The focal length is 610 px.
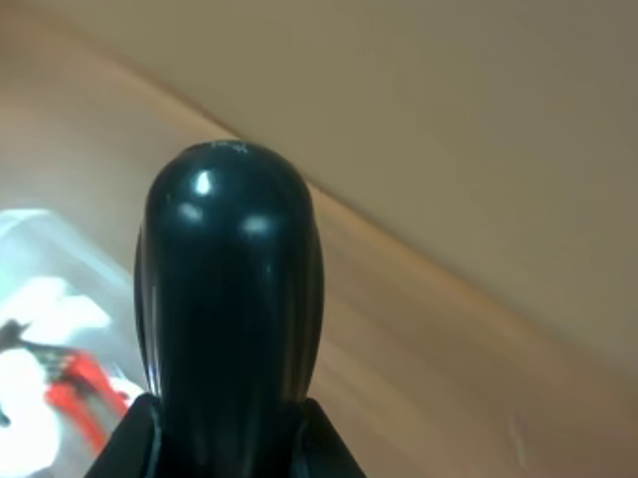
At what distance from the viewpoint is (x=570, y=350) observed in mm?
615

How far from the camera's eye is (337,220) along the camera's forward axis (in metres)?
0.657

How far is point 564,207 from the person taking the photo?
508 millimetres

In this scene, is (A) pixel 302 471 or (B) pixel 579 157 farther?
(B) pixel 579 157

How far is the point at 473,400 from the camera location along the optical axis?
1.904 feet

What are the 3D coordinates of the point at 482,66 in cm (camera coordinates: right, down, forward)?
(11.9, -12.9, 46.3)

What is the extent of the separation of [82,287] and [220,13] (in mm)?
302

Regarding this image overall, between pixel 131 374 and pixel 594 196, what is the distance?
0.404 meters

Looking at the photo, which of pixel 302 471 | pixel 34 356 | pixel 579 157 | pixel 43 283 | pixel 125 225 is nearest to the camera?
pixel 302 471

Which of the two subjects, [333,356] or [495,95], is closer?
[495,95]

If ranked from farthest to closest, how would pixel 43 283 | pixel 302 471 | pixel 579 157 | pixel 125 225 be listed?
pixel 125 225 > pixel 43 283 > pixel 579 157 > pixel 302 471

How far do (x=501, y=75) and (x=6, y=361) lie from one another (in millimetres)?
471

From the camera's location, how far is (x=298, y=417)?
0.085 m

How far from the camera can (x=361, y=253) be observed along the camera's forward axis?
2.104 feet

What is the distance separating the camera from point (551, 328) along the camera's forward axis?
609mm

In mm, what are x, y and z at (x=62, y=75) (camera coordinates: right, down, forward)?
(-315, -201, 695)

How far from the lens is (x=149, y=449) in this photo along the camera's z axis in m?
0.076

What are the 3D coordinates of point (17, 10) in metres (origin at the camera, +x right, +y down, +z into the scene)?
(-0.404, -0.308, 0.743)

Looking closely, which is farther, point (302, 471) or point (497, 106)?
point (497, 106)

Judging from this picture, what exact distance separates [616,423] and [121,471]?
618 mm

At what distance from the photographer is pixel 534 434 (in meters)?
0.575

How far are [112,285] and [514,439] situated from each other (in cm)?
38.9

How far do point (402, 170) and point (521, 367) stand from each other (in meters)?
0.217
